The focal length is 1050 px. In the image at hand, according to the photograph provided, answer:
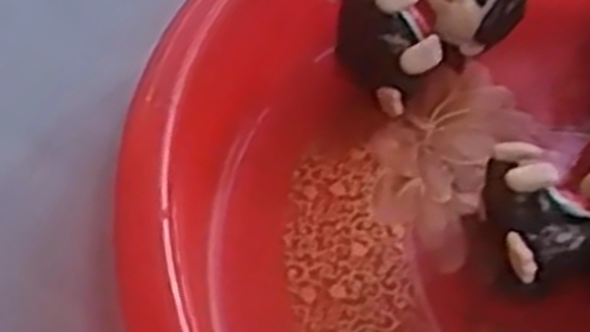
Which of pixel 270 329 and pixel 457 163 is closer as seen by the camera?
pixel 270 329

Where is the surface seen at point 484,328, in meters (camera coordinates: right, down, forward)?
(0.030, 0.026, 0.181)

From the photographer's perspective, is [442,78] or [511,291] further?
[442,78]

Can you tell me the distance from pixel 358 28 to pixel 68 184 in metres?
0.062

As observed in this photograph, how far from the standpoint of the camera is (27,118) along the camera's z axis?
191mm

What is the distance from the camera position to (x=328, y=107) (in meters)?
0.206

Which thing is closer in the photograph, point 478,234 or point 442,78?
point 478,234

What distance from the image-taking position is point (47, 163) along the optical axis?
0.601 feet

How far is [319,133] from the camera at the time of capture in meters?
0.202

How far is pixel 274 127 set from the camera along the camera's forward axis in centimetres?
20.1

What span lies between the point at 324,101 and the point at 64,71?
0.167 ft

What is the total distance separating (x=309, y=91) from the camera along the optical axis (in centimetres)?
20.8

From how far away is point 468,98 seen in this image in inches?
8.40

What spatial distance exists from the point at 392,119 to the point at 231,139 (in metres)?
0.031

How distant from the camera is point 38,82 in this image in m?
0.199

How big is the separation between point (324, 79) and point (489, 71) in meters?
0.034

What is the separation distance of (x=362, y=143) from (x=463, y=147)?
0.064 feet

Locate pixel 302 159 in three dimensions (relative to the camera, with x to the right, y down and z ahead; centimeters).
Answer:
(0.1, -0.1, 19.8)

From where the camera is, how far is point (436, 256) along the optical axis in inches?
7.43

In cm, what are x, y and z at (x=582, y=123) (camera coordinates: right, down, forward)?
(5.5, -0.9, 21.6)

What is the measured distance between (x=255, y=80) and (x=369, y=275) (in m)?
0.045
